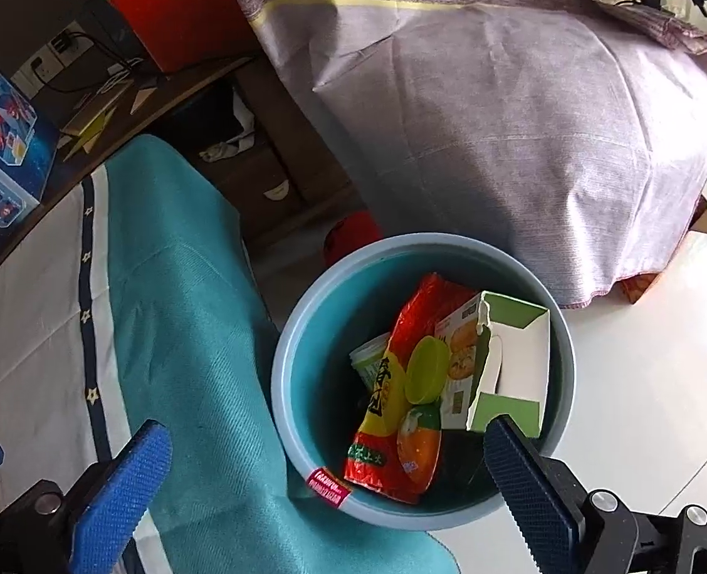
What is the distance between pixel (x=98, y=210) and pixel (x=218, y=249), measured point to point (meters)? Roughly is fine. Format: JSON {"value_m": 0.18}
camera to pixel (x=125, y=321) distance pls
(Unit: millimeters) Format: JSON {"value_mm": 299}
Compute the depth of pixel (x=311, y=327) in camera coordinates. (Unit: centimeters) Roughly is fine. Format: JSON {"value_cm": 33}
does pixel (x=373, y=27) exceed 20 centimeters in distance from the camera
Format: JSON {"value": true}
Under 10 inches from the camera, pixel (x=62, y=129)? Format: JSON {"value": false}
